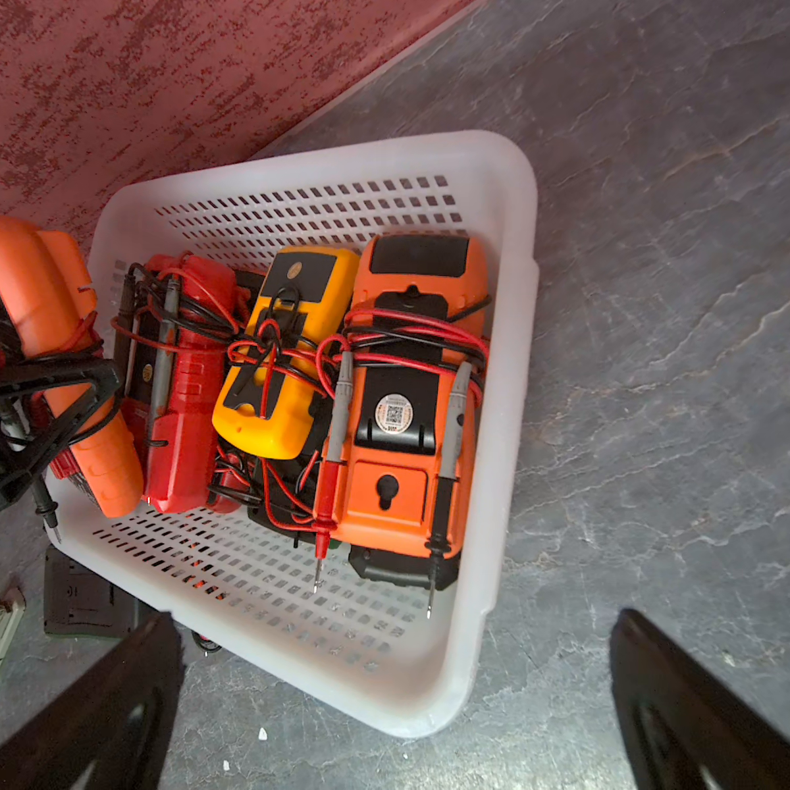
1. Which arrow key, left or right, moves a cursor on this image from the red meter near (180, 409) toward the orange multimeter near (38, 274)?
left
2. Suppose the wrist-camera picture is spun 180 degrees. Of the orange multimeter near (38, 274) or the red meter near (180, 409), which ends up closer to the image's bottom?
the orange multimeter
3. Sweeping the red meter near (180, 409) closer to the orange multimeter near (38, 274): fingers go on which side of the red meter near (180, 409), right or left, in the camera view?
right
